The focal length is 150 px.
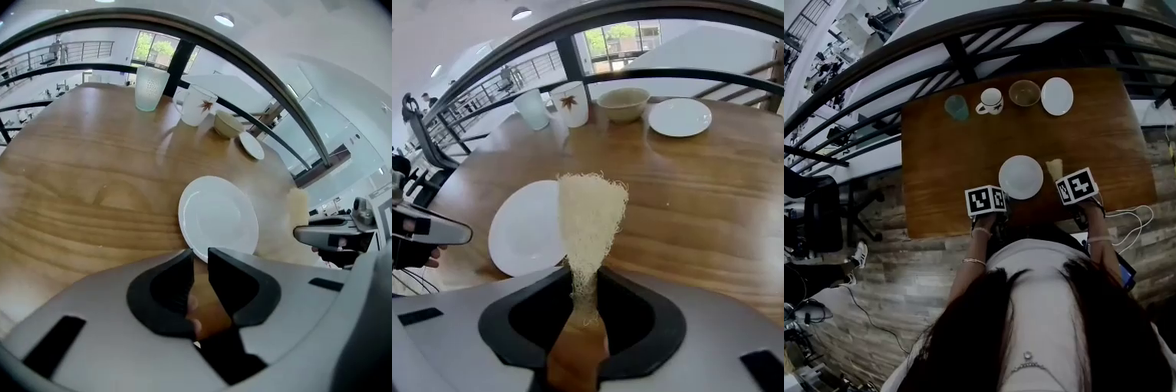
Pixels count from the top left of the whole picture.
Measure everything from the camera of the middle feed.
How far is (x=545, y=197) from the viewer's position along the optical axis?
0.763 feet

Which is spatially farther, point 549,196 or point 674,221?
point 549,196

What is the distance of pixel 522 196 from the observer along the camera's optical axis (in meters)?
0.245

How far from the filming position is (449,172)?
990 millimetres

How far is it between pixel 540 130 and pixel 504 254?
0.339 metres

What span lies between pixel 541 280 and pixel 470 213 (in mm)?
297

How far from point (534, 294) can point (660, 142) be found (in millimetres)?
280

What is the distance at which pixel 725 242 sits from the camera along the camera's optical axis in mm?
134

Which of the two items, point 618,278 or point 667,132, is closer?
point 618,278

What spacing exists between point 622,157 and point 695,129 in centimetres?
15.0

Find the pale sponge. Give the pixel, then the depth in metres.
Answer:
(590, 214), 0.100 metres

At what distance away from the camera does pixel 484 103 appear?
3170 millimetres

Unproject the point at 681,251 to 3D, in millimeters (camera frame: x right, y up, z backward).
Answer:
(102, -62, -146)

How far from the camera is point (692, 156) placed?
213 mm

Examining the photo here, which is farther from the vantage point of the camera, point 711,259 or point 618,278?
point 711,259

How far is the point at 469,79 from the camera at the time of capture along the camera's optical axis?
0.536m

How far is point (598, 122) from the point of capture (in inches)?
13.35

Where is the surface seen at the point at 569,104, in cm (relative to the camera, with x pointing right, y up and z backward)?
(-4.2, 19.8, -29.8)
